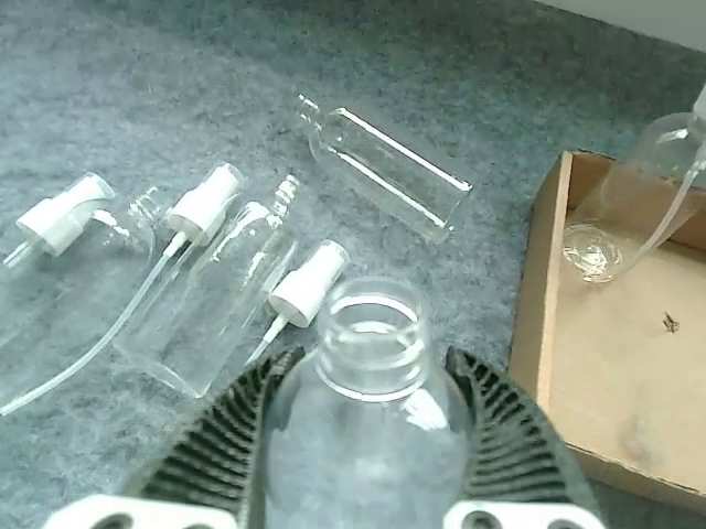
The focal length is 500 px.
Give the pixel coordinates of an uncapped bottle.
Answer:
(371, 447)

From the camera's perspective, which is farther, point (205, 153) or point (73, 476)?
point (205, 153)

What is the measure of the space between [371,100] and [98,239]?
0.182 m

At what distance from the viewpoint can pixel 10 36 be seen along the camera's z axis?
312 mm

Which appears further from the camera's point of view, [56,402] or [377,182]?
[377,182]

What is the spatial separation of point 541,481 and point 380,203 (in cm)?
21.3

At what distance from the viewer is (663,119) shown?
20.4cm

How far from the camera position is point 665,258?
0.939 ft

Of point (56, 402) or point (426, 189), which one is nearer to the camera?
point (56, 402)

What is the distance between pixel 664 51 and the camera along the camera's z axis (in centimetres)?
38.6

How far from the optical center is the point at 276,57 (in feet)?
1.089

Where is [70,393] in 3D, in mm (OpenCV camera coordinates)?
(-125, 55, 212)

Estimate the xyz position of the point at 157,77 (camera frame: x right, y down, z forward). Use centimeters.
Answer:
(-12.9, -11.6, 30.9)

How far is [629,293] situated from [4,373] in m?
0.305

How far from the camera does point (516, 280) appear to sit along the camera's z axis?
0.881ft

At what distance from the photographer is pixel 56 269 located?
239 millimetres

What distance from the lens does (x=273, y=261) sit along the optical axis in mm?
254

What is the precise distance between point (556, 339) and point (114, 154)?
0.843 ft
